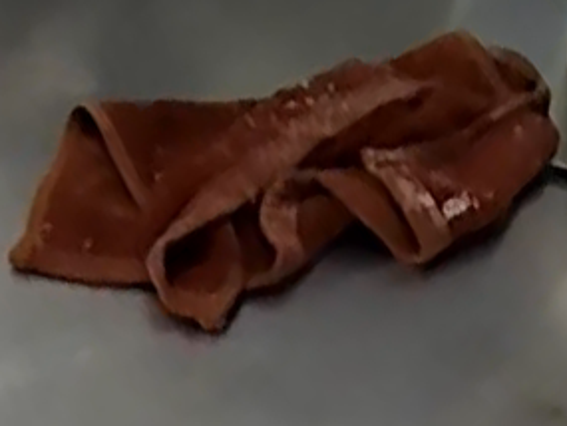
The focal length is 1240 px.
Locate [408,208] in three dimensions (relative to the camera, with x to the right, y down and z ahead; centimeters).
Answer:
(5.3, -0.2, 52.8)

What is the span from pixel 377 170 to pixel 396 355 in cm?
8.6

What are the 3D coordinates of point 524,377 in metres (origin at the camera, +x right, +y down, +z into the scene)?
(0.094, 0.064, 0.479)

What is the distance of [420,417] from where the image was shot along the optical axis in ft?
1.52

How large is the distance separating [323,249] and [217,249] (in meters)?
0.05

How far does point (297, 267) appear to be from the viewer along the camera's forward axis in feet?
1.68

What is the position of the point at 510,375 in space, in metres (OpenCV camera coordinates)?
(0.088, 0.063, 0.479)

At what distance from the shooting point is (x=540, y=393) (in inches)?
18.57

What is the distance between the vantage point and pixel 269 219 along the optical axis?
517 mm

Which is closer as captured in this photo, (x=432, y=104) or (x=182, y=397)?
(x=182, y=397)

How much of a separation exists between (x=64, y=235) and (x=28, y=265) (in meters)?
0.02

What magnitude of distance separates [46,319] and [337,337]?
117 mm

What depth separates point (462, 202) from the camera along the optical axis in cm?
53.6

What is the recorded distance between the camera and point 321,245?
52.6cm

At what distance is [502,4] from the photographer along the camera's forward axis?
3.073 feet

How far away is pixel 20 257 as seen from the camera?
51.0 cm

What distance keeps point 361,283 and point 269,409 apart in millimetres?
81

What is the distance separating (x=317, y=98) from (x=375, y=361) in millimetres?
143

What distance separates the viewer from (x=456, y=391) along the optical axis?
0.47 metres

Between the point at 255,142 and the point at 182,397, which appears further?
the point at 255,142
